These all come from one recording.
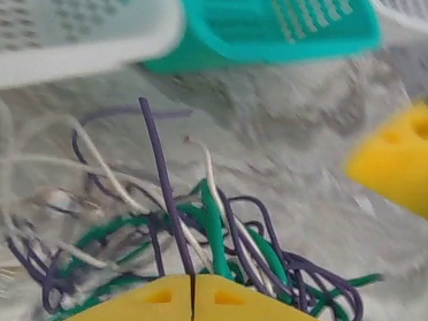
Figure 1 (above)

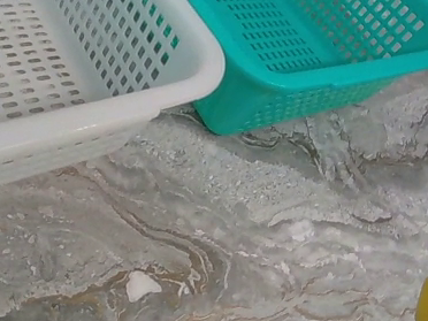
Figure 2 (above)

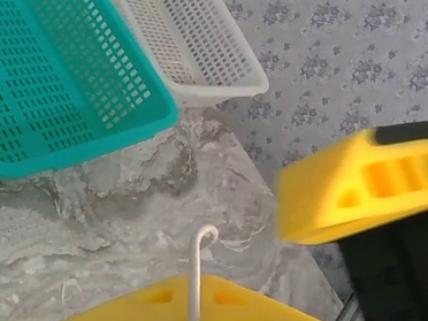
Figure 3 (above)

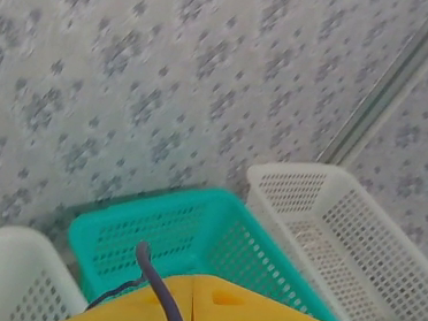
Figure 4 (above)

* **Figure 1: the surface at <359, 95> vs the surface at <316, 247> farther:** surface at <359, 95>
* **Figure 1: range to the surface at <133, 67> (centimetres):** 38
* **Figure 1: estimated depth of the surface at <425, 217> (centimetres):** 19
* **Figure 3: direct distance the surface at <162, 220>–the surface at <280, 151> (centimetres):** 33
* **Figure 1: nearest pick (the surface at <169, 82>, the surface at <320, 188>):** surface at <169, 82>
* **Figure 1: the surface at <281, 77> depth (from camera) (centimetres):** 51
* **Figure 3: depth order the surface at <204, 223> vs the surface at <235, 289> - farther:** surface at <204, 223>
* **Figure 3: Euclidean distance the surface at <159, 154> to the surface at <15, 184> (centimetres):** 22
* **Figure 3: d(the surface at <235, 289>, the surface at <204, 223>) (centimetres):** 55
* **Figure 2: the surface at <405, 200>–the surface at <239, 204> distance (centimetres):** 16
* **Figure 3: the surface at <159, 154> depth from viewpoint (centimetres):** 64
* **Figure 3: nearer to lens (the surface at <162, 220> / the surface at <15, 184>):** surface at <15, 184>
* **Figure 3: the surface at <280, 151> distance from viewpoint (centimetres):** 84
